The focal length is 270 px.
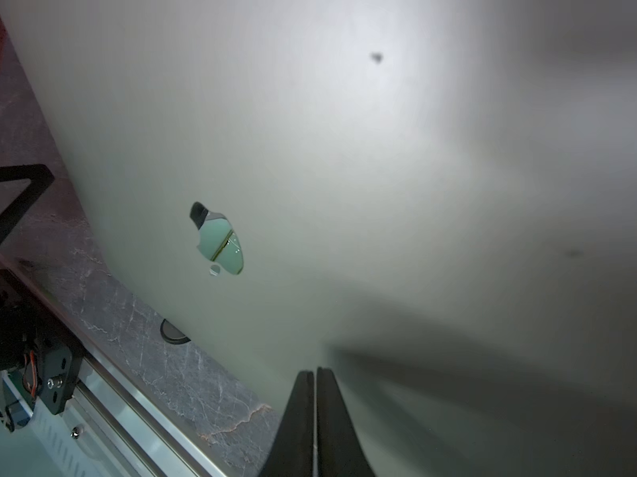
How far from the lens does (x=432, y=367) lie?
0.08 m

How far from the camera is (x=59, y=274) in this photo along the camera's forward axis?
28.9 cm

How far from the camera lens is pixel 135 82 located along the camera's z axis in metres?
0.10

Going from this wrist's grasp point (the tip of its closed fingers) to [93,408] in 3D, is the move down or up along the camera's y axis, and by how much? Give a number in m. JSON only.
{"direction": "down", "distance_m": 0.101}

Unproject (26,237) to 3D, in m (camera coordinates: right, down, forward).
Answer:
(-0.363, -0.002, 0.321)

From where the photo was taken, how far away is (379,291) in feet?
0.26

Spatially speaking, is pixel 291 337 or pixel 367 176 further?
pixel 291 337

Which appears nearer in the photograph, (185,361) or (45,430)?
(185,361)

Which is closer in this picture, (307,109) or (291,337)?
(307,109)

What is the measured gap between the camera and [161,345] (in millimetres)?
225

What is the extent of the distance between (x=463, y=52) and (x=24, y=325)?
41.6 centimetres

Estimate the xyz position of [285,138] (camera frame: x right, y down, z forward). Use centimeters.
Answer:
(-0.9, -2.6, 7.4)

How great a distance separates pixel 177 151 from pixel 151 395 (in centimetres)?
21.8

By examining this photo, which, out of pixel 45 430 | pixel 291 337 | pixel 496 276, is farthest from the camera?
pixel 45 430

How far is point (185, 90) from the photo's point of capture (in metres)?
0.09

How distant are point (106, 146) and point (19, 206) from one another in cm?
17.3

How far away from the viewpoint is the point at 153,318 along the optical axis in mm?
231

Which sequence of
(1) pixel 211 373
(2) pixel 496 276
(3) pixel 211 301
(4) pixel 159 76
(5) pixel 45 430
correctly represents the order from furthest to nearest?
(5) pixel 45 430 > (1) pixel 211 373 > (3) pixel 211 301 > (4) pixel 159 76 > (2) pixel 496 276

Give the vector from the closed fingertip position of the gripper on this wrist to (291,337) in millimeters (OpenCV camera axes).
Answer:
(-10, -10, 18)

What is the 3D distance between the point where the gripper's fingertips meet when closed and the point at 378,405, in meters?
0.03

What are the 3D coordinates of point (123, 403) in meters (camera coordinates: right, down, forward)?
(-0.174, 0.137, 0.236)

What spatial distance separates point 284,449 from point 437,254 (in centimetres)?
5.7

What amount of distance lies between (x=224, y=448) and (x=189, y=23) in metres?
0.23

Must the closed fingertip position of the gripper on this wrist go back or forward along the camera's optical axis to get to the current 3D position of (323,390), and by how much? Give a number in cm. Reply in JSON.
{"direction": "back", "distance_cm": 1.9}

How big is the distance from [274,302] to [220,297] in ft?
0.13

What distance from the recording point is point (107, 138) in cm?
12.8

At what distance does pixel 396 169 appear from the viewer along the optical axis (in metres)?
0.06
